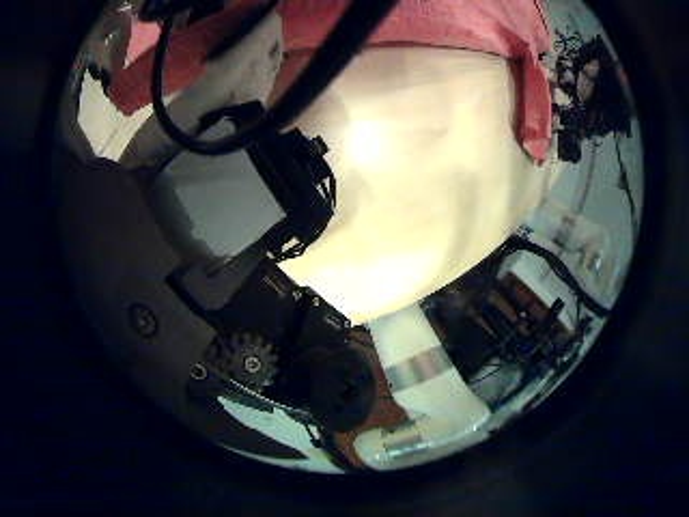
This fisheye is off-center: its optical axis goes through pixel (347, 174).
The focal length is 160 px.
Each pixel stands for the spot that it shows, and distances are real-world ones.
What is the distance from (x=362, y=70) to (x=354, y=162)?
57 millimetres

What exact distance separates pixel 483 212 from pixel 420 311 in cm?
18.7

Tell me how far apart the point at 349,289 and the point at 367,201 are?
4.12 inches

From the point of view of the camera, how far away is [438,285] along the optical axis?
0.189 meters

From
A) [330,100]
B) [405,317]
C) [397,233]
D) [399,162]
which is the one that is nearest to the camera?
[330,100]

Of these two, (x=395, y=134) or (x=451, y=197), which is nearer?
(x=395, y=134)

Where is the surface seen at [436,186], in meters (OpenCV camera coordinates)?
(0.074, 0.010, 0.125)

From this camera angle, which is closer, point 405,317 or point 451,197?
point 451,197

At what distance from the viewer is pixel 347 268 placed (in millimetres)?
133

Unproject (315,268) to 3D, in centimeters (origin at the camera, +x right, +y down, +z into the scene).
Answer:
(-2.7, 8.0, 12.6)

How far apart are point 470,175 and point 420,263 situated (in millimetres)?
107

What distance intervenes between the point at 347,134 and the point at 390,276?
0.150 metres

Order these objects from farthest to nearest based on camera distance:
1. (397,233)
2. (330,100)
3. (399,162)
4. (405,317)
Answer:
(405,317) → (397,233) → (399,162) → (330,100)

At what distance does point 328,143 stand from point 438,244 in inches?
6.05

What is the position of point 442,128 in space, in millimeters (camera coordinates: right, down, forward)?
(72, -35, 109)

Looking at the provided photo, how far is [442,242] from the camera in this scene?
6.01 inches

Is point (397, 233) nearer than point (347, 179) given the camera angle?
No

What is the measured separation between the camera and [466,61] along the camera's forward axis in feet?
0.313

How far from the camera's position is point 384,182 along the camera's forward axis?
0.369 ft

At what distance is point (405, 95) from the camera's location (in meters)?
0.096

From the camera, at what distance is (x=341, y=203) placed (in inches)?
4.36

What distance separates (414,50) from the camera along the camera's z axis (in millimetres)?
87

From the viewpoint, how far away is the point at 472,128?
0.379 feet
